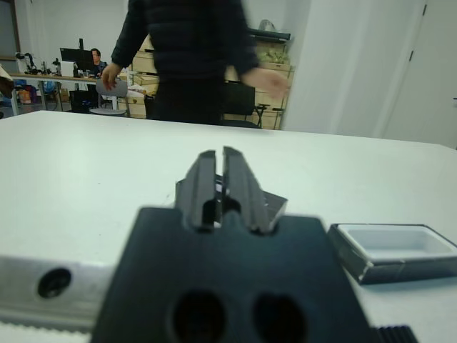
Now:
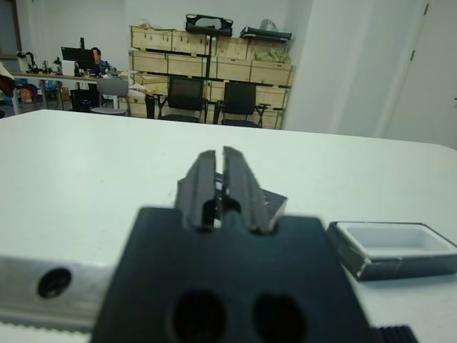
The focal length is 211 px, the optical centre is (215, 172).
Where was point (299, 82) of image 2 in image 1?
[298, 82]
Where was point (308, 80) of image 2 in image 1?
[307, 80]
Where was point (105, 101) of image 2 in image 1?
[104, 102]
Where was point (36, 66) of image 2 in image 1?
[34, 67]
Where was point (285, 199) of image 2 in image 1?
[285, 200]
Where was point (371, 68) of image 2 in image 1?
[370, 68]
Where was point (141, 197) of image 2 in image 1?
[140, 198]
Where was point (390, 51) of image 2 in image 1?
[389, 51]
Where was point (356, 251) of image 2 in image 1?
[358, 254]
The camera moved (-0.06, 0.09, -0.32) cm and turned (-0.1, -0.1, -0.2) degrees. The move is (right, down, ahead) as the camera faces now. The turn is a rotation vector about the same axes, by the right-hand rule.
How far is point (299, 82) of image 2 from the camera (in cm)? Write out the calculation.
Match in image 1: (298, 82)
Lens distortion: small
Without the rotation = (298, 82) rotated by (0.1, 0.1, 0.2) degrees = (299, 82)
Shift in x = 299 - 299 = 0 px, too small to triangulate
Depth ≈ 240.0 cm
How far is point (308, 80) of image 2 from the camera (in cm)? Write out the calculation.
Match in image 1: (307, 80)
Lens distortion: small
Without the rotation = (307, 80) rotated by (0.1, 0.1, 0.2) degrees = (308, 80)
Shift in x = 308 - 308 = 0 px, too small to triangulate
Depth ≈ 238.6 cm
